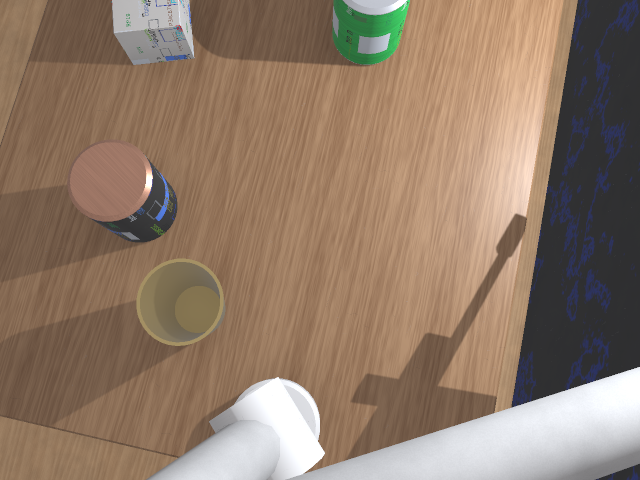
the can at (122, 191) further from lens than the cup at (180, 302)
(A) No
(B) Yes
(A)
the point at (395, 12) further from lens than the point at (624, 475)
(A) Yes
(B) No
(B)
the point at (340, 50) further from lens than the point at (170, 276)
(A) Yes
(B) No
(A)
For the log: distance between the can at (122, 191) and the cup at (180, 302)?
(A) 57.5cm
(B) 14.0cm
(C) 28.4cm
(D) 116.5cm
(B)
